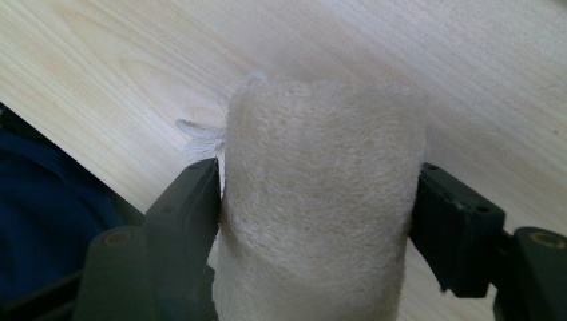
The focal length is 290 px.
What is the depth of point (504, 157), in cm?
10.9
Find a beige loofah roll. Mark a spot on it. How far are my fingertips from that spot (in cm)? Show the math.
Where the fingertips would meet: at (305, 182), depth ≈ 11.2 cm
Beige loofah roll: at (325, 137), depth ≈ 7.2 cm
Forward = object depth - fingertip depth = 7.2 - 11.2 = -4.0 cm
Right of the fingertips ≈ 0.2 cm
Down from the fingertips ≈ -1.4 cm
Distance = √(forward² + right² + down²) = √((-4.0)² + 0.2² + (-1.4)²) = 4.2 cm
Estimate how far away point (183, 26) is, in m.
0.128
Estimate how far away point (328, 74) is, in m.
0.117
